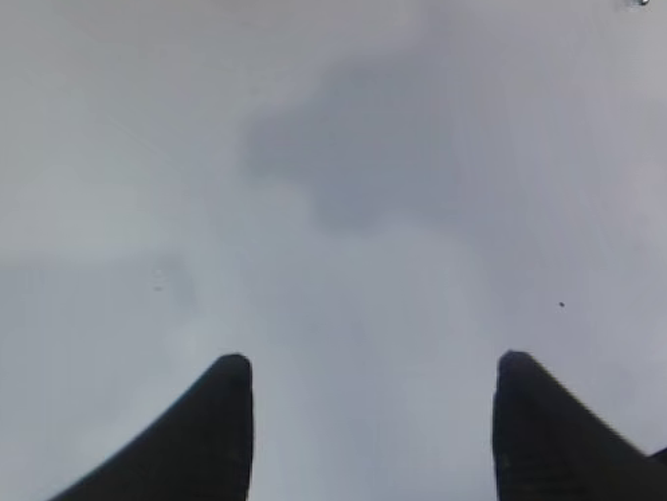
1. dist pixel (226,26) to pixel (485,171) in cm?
10.9 centimeters
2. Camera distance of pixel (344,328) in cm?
23.9 centimeters
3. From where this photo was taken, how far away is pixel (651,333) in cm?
25.0 centimeters
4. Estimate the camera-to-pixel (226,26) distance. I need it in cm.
24.0 centimeters
